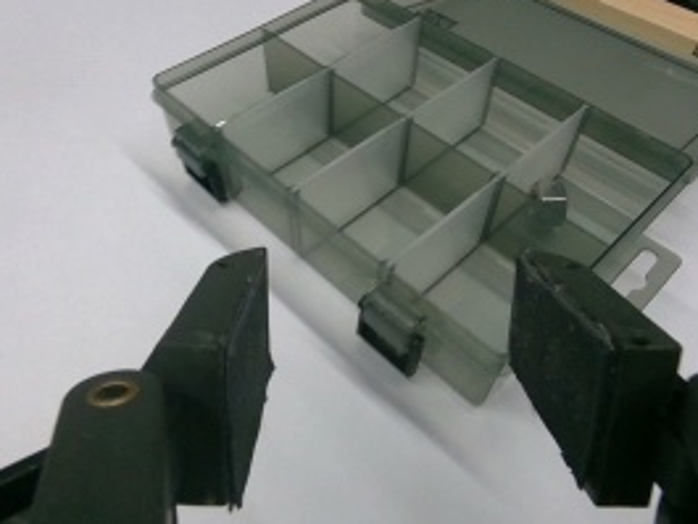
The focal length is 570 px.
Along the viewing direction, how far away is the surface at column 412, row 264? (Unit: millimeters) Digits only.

205

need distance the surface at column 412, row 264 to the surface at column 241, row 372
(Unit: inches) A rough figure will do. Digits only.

5

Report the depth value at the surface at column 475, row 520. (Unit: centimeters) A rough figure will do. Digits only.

18

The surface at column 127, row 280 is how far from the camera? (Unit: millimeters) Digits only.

238

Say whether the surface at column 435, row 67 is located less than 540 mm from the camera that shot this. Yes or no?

Yes

